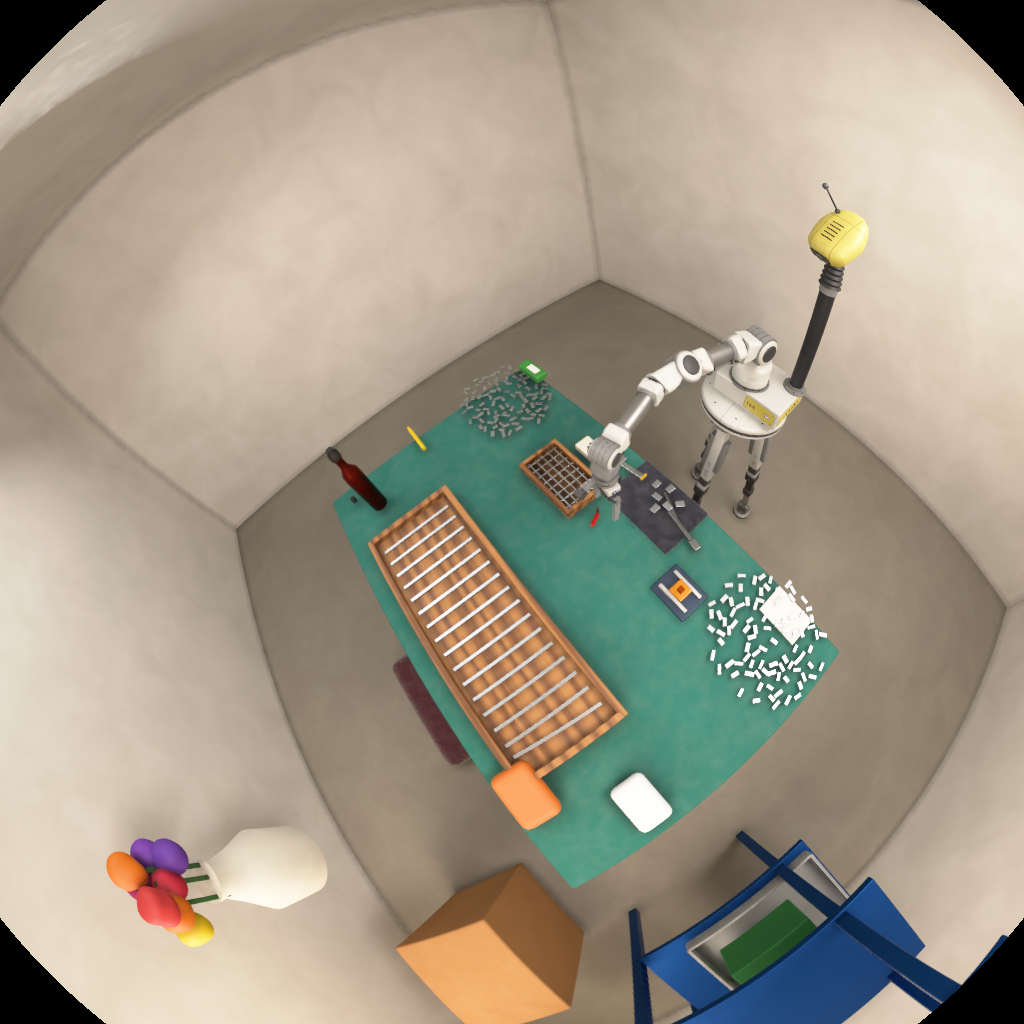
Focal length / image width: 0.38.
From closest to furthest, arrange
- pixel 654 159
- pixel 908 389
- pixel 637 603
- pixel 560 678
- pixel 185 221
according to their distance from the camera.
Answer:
pixel 560 678 < pixel 637 603 < pixel 185 221 < pixel 908 389 < pixel 654 159

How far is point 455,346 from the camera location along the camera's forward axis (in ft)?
9.273

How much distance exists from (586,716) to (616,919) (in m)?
1.301

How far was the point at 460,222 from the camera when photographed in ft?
6.907

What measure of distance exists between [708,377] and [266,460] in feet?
9.145

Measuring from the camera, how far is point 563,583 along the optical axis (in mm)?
1133

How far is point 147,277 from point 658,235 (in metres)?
3.236

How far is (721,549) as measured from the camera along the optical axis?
1.062 m

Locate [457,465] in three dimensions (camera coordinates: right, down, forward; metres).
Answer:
(-0.201, -0.171, 1.436)

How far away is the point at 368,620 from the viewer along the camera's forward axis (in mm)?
2010

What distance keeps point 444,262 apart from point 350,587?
7.170ft

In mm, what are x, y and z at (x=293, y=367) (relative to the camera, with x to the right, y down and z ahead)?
(-1416, -936, 2166)

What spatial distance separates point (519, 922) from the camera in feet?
2.761

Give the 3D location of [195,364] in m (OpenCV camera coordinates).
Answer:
(-1.893, -0.882, 1.705)

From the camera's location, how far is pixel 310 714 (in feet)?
5.910

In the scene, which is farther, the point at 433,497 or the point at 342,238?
the point at 342,238

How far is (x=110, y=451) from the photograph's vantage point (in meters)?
1.473

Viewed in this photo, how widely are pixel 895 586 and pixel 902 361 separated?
3.952 feet

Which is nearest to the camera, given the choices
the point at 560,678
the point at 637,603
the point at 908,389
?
the point at 560,678

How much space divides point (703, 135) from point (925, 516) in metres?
2.595

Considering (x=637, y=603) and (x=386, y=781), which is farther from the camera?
(x=386, y=781)

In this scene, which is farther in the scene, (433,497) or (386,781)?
(386,781)

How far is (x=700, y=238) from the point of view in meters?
1.925
